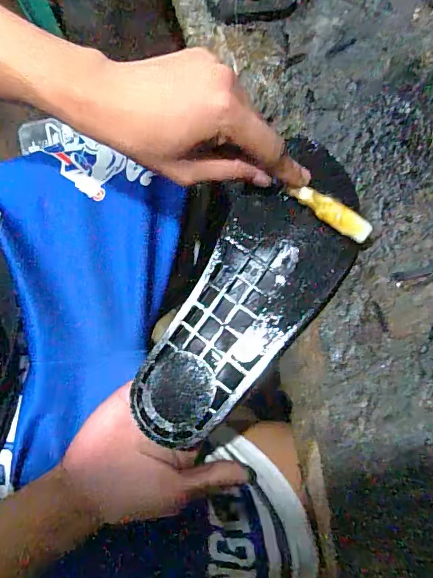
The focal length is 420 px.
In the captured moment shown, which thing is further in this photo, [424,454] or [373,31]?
[373,31]

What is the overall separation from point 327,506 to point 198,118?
277 mm

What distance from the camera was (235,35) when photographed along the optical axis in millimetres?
379

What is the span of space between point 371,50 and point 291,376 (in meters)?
0.295

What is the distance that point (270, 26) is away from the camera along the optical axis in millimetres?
375

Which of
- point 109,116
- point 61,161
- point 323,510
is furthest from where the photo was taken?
point 61,161

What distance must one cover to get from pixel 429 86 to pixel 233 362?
28.9 cm

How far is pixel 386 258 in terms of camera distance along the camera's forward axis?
32.5 cm

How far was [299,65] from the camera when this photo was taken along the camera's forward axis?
0.366 meters

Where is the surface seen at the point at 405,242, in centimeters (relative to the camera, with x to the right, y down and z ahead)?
(14.8, -3.6, 32.8)

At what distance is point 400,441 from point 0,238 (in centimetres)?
36.6

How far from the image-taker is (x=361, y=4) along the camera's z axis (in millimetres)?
382

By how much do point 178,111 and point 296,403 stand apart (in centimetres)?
21.7

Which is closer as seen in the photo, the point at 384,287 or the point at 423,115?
the point at 384,287

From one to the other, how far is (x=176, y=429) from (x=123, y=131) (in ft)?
0.681

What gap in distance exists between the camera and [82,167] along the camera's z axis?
420 mm

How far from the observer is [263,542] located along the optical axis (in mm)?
320

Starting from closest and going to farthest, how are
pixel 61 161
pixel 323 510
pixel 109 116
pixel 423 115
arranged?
pixel 109 116
pixel 323 510
pixel 423 115
pixel 61 161

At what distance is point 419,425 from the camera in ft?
0.940

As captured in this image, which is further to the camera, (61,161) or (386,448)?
(61,161)

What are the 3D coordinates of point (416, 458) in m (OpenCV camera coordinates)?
(0.136, 0.115, 0.285)

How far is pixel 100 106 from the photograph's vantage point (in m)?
0.270

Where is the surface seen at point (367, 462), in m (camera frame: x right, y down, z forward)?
(0.105, 0.121, 0.293)
